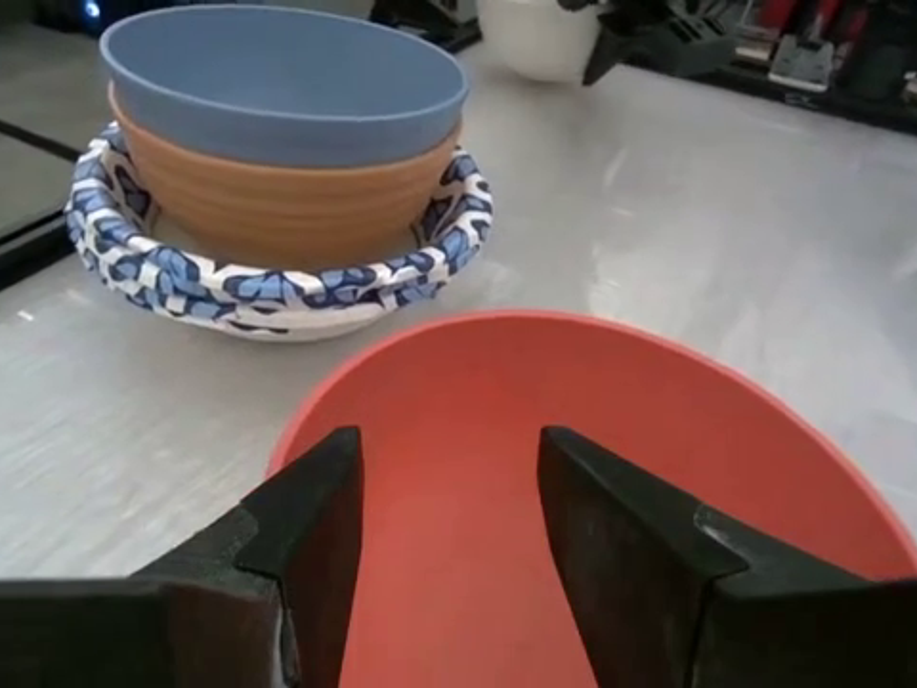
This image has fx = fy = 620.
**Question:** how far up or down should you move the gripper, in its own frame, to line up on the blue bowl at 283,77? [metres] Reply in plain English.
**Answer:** In the gripper frame, the vertical correction needed to align with the blue bowl at 283,77 is 0.08 m up.

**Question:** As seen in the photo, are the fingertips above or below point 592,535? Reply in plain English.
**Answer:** The fingertips appear above point 592,535 in the photo.

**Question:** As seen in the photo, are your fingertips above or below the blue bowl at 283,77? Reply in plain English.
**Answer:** The fingertips appear below the blue bowl at 283,77 in the photo.

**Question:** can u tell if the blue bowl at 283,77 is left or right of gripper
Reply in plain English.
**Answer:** To line up with the blue bowl at 283,77, the gripper must shift left.

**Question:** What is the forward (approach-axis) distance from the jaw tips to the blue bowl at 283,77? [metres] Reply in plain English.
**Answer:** The blue bowl at 283,77 lies ahead of the gripper tips, along the gripper axis, by 0.25 m.

